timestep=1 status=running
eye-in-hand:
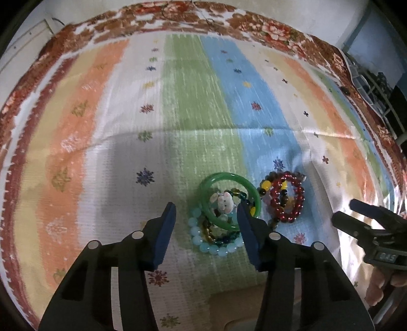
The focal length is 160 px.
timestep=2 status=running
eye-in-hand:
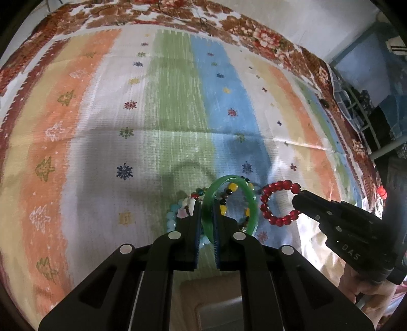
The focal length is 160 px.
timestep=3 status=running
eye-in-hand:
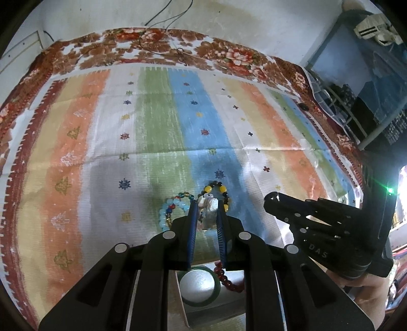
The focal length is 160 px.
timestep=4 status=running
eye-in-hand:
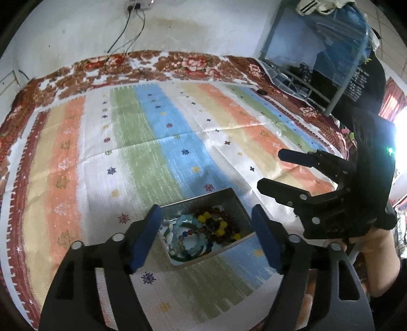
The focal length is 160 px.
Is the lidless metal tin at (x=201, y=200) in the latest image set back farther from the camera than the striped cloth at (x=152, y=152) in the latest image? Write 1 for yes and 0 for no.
0
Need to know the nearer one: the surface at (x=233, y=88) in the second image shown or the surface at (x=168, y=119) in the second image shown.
The surface at (x=168, y=119) in the second image shown.
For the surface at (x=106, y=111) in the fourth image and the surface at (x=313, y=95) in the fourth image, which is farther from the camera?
The surface at (x=313, y=95) in the fourth image.
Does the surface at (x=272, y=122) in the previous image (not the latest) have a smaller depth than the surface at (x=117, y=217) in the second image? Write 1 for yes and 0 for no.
0
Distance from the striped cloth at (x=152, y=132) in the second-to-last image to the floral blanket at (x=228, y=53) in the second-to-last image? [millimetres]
755 millimetres.
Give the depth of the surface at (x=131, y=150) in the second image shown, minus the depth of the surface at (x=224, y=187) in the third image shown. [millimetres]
-124 millimetres.
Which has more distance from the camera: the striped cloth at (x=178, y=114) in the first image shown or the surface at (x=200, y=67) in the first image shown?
The surface at (x=200, y=67) in the first image shown.
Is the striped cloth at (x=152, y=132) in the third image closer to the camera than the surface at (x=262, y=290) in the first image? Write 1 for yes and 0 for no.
0
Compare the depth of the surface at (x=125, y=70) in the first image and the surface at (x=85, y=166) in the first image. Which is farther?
The surface at (x=125, y=70) in the first image.
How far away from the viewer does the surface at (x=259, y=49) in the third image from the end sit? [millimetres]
559 millimetres.
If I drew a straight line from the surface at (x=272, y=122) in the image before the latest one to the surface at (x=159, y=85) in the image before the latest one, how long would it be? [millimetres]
418 millimetres.
